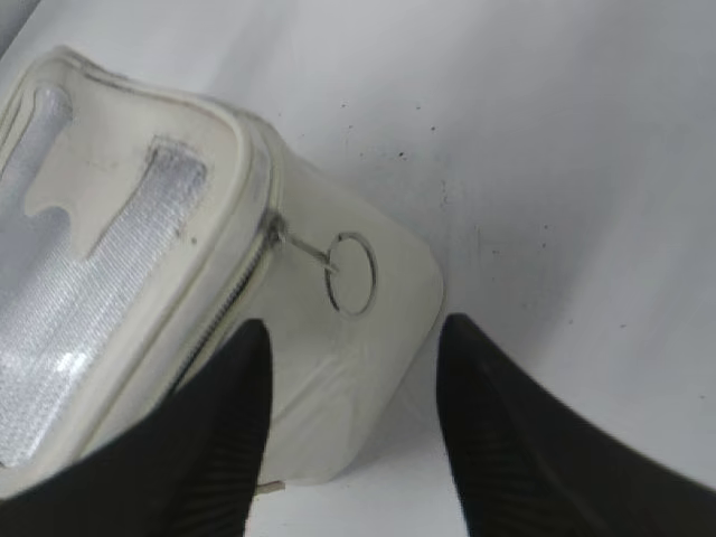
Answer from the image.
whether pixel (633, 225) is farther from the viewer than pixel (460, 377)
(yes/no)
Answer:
Yes
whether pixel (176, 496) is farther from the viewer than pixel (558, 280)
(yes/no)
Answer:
No
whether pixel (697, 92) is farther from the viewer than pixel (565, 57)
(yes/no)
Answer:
No
